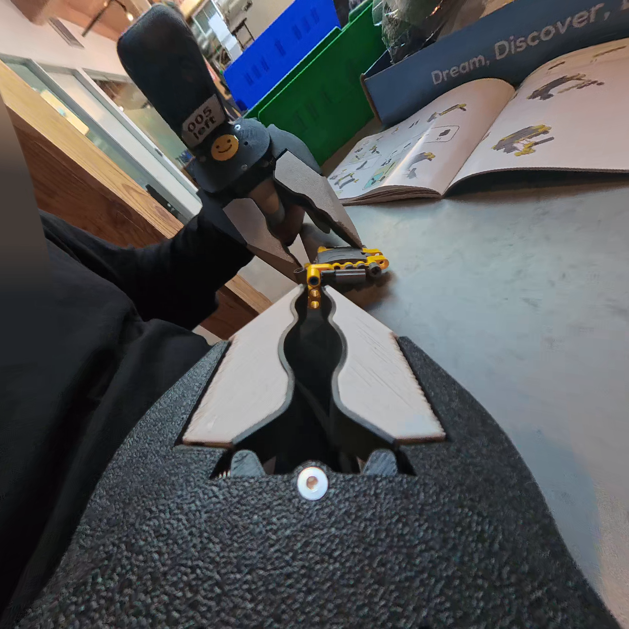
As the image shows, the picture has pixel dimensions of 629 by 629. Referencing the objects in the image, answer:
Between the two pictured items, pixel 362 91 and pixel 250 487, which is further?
pixel 362 91

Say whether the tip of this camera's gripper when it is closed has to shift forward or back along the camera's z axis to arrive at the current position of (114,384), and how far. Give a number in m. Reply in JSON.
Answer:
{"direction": "forward", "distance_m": 0.020}

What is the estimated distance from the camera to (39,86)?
9.623ft

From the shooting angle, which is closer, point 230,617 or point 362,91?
point 230,617

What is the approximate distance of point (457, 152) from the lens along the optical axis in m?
0.21

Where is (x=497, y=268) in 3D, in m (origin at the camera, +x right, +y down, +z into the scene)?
(0.098, -0.025, 0.141)

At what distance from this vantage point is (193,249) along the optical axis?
1.088ft

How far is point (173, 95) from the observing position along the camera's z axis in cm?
17.5

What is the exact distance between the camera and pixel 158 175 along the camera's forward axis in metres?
4.00

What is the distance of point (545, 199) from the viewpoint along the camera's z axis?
149 millimetres

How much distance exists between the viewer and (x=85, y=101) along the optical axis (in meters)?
3.34

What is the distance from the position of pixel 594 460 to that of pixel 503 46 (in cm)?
30.2

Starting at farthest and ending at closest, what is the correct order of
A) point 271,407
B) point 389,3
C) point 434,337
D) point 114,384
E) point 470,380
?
point 389,3 → point 114,384 → point 434,337 → point 470,380 → point 271,407

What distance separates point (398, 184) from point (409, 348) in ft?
0.58

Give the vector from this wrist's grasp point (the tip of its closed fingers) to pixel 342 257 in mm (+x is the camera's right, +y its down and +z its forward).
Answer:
(19, -25, 27)

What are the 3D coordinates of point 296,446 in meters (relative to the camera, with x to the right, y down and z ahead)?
(-0.012, 0.087, 0.173)

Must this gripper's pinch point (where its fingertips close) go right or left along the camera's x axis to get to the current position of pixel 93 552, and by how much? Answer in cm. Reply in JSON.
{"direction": "left", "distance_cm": 3.8}

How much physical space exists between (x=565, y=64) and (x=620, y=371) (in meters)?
0.23

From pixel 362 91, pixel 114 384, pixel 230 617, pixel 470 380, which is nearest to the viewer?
pixel 230 617

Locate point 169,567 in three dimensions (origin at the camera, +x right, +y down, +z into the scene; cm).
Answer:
(-2.3, 4.0, 4.1)

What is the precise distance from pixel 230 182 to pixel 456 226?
0.577 ft

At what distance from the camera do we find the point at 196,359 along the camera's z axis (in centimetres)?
23.3

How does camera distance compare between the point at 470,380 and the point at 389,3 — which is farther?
the point at 389,3

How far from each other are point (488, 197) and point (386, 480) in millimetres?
192

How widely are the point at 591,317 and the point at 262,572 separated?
14.1 centimetres

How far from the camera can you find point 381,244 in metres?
0.21

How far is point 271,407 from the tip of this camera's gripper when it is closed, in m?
0.09
